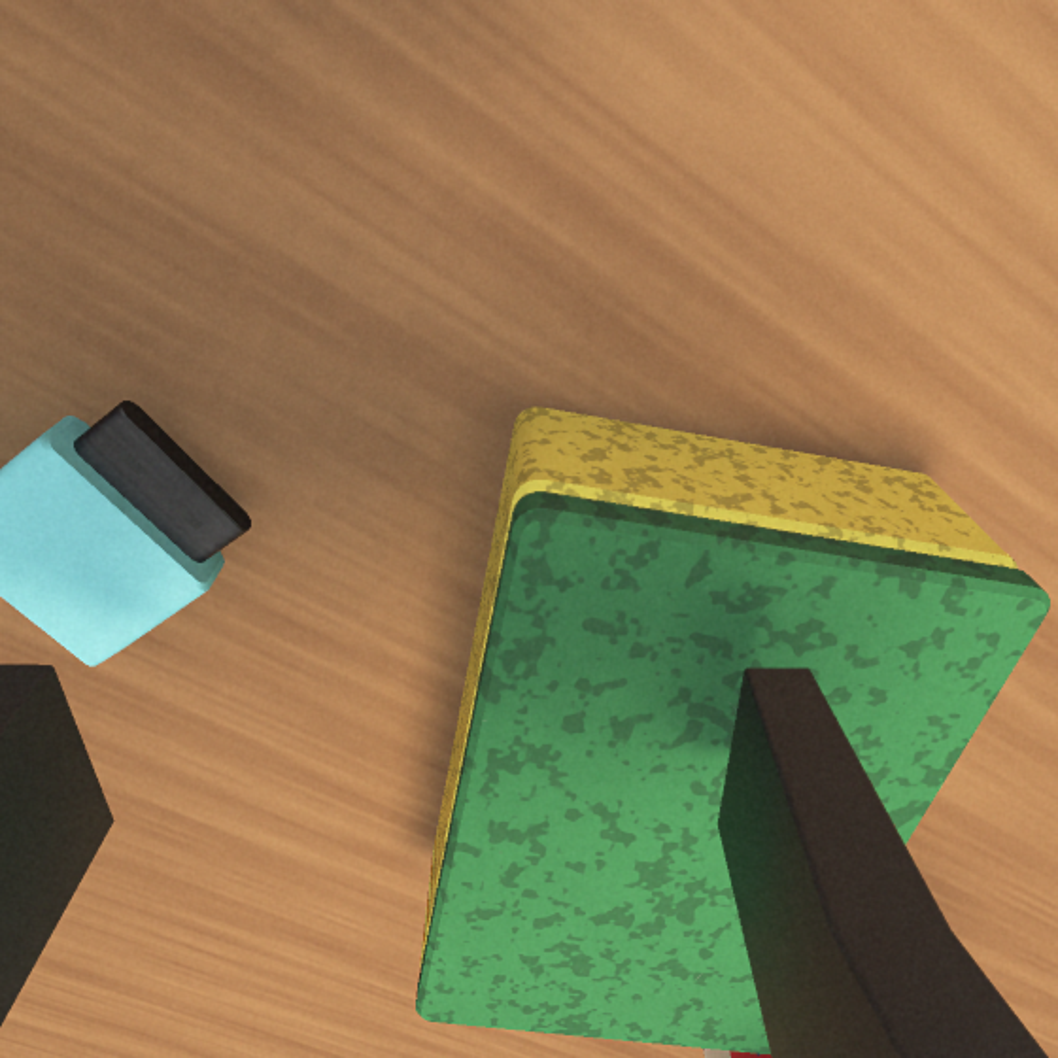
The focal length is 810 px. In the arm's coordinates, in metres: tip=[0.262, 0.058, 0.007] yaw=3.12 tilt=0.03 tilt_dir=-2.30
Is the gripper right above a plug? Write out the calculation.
Plug: pixel (110, 531)
Going straight down, the gripper lands at: (440, 547)
Gap right in the picture ~ -0.044 m
Gap up in the picture ~ 0.009 m
Picture right, in the arm's axes = (cos(yaw), sin(yaw)) = (cos(3.12), sin(3.12)) = (-1.000, 0.022)
Picture up, in the arm's axes = (-sin(yaw), cos(yaw)) = (-0.022, -1.000)
Move = gap right * picture right + gap up * picture up = -0.044 * (-1.000, 0.022) + 0.009 * (-0.022, -1.000) = (0.044, -0.010) m
Goal = tip + move = (0.262, 0.058) + (0.044, -0.010) = (0.306, 0.048) m
Distance to move = sqrt(0.044**2 + (-0.010)**2) = 0.045 m
Lined up (within 0.02 m)? 0.045 >= 0.02, so no
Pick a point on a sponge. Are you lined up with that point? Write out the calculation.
Sponge: pixel (648, 703)
Going straight down, the gripper lands at: (440, 547)
Gap right in the picture ~ 0.028 m
Gap up in the picture ~ -0.003 m
Picture right, in the arm's axes = (cos(yaw), sin(yaw)) = (cos(3.12), sin(3.12)) = (-1.000, 0.022)
Picture up, in the arm's axes = (-sin(yaw), cos(yaw)) = (-0.022, -1.000)
Move = gap right * picture right + gap up * picture up = 0.028 * (-1.000, 0.022) + (-0.003) * (-0.022, -1.000) = (-0.028, 0.004) m
Goal = tip + move = (0.262, 0.058) + (-0.028, 0.004) = (0.234, 0.062) m
Distance to move = sqrt((-0.028)**2 + 0.004**2) = 0.028 m
Lined up (within 0.02 m)? 0.028 >= 0.02, so no
